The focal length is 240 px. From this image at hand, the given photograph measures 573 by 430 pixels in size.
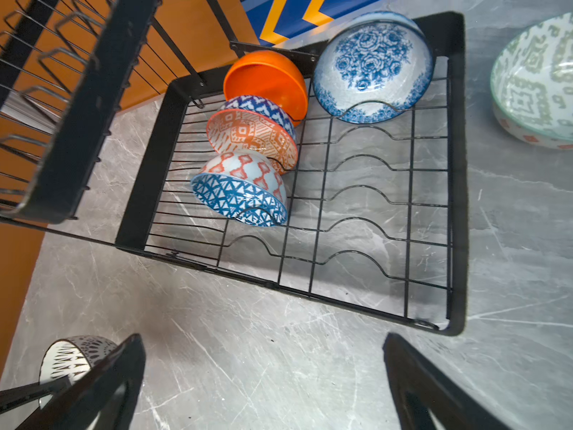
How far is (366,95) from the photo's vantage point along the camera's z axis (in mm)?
319

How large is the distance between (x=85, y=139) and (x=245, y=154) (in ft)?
0.500

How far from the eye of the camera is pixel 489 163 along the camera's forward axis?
269 millimetres

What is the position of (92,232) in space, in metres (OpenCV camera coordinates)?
(-0.406, 0.033, 0.466)

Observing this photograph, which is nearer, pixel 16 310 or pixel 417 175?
pixel 417 175

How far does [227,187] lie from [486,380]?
1.013 ft

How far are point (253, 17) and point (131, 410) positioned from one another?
1.676 feet

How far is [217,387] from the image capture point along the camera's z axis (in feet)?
0.966

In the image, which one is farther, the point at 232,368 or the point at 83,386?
the point at 232,368

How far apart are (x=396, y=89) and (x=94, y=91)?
0.306 metres

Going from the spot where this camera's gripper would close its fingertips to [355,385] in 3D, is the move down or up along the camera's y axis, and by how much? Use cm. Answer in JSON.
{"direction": "down", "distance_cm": 11.0}

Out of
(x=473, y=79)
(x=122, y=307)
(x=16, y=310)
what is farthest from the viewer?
(x=16, y=310)

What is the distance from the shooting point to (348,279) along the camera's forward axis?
281 millimetres

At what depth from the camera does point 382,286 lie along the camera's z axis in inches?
10.55

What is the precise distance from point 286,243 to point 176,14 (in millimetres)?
422

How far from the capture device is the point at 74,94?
0.343 feet

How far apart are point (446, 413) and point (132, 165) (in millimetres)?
573

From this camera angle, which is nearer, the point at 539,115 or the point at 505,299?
the point at 505,299

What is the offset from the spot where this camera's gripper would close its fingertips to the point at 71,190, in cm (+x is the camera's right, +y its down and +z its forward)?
(-9.1, -5.9, 0.9)

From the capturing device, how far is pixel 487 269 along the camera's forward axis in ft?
0.804

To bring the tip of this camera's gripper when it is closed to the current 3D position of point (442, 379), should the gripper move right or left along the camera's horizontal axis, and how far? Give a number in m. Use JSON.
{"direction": "right", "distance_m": 0.054}

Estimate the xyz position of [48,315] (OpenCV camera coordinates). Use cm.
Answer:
(-47.9, 18.9, 44.3)

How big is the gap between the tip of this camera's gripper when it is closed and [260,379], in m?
0.228

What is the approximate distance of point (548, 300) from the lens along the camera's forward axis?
0.745 ft

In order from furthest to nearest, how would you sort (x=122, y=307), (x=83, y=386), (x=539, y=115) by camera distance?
(x=122, y=307) → (x=539, y=115) → (x=83, y=386)

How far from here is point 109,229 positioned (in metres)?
0.448

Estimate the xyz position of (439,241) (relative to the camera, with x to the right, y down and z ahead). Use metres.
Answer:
(0.153, 0.025, 0.262)
